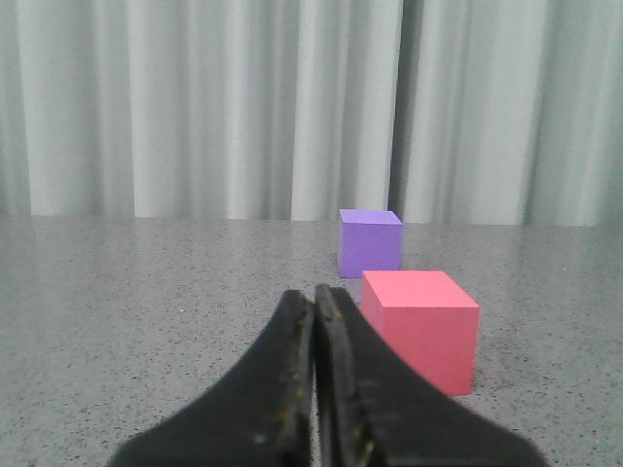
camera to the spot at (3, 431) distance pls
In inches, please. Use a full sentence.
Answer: The depth of the spot at (3, 431) is 10.1 inches.
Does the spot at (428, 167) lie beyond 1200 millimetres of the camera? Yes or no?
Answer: no
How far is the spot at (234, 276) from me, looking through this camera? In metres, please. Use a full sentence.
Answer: The estimated depth of the spot at (234, 276) from the camera is 0.490 metres.
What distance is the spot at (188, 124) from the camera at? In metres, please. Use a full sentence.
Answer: The z-distance from the camera to the spot at (188, 124) is 0.707 metres.
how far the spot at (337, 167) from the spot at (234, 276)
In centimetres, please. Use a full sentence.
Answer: The estimated distance from the spot at (234, 276) to the spot at (337, 167) is 30.5 centimetres.
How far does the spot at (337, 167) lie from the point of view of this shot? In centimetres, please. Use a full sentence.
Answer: In camera coordinates, the spot at (337, 167) has a depth of 73.7 centimetres.
